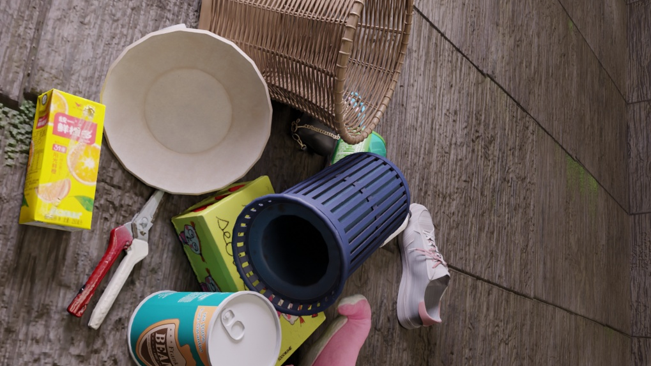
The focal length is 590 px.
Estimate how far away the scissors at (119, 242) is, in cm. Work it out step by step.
Edge pixels: (164, 192), (88, 325)
Physical size across the view ≈ 17.2 cm
Apparent size = √((164 - 88)² + (325 - 192)²) = 153 px
Distance from the camera = focal length × physical size / apparent size = 590 × 17.2 / 153 = 66.3 cm
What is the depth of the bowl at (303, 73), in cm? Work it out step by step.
Edge pixels: (254, 59), (349, 59)
Physical size across the view ≈ 14.0 cm
Apparent size = 349 - 254 = 95 px
Distance from the camera = focal length × physical size / apparent size = 590 × 14.0 / 95 = 86.9 cm
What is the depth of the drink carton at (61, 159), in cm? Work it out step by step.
Edge pixels: (73, 95), (53, 228)
Physical size across the view ≈ 13.7 cm
Apparent size = √((73 - 53)² + (228 - 95)²) = 134 px
Distance from the camera = focal length × physical size / apparent size = 590 × 13.7 / 134 = 60.3 cm
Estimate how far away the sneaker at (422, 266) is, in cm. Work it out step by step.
Edge pixels: (419, 203), (412, 328)
Physical size across the view ≈ 23.1 cm
Apparent size = √((419 - 412)² + (328 - 203)²) = 125 px
Distance from the camera = focal length × physical size / apparent size = 590 × 23.1 / 125 = 109.0 cm
